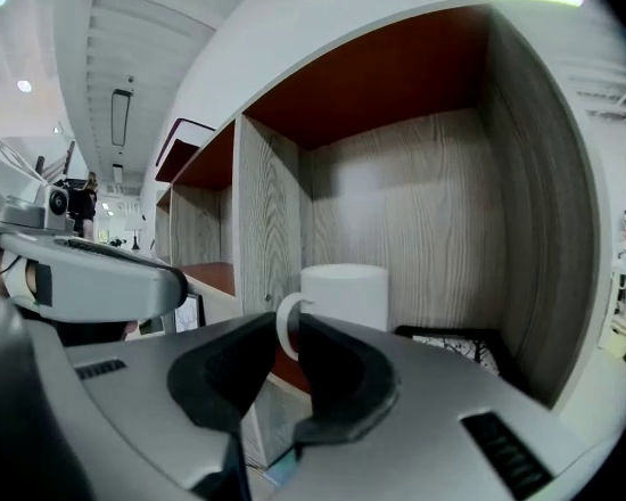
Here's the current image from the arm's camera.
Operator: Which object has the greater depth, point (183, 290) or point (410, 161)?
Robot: Point (410, 161).
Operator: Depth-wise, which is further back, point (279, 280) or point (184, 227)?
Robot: Point (184, 227).
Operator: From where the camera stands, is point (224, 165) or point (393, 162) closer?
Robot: Point (393, 162).
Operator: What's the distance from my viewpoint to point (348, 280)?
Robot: 13.4 centimeters.
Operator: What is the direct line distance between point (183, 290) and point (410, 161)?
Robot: 24.8 centimeters.
